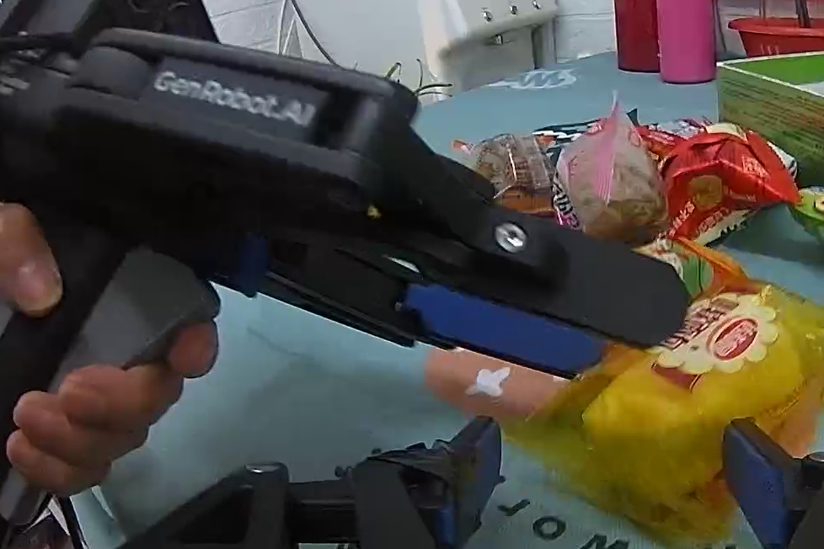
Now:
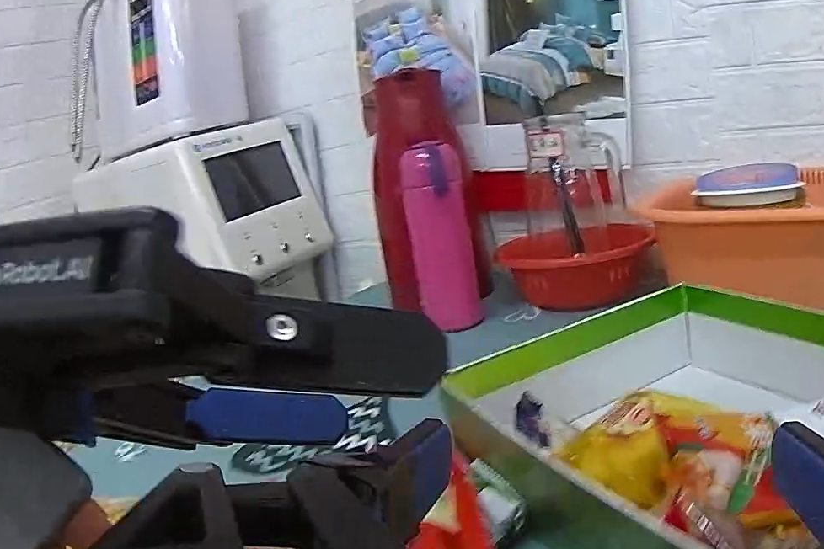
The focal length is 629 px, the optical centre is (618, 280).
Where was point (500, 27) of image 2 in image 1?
out of view
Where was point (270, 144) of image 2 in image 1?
out of view
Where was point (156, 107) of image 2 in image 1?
out of view
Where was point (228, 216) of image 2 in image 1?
out of view
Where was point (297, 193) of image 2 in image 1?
out of view
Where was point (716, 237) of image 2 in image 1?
out of view
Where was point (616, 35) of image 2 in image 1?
out of view
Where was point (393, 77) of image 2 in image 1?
out of view
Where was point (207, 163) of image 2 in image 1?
out of view
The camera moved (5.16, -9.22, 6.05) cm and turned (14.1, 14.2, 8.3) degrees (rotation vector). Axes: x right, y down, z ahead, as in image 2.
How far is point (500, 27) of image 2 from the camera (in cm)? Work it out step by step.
In image 1: out of view, so can't triangulate
Depth ≈ 67.0 cm
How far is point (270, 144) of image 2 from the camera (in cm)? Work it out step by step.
In image 1: out of view, so can't triangulate
Depth ≈ 74.9 cm
